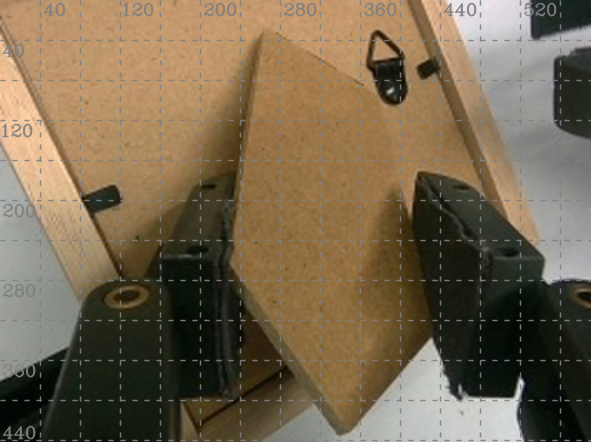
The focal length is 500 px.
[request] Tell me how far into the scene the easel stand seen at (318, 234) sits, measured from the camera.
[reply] Looking through the camera, the easel stand seen at (318, 234) is about 85 millimetres away.
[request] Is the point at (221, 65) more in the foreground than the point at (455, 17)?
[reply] yep
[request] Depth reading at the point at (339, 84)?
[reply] The point at (339, 84) lies at roughly 110 millimetres from the camera.
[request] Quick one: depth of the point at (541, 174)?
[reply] Measured from the camera, the point at (541, 174) is 197 millimetres away.
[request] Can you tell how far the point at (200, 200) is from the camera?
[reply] The point at (200, 200) is at a depth of 87 millimetres.
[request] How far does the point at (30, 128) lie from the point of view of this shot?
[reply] The camera's distance to the point at (30, 128) comes out to 85 millimetres.
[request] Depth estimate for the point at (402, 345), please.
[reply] From the lens, the point at (402, 345) is about 85 millimetres away.
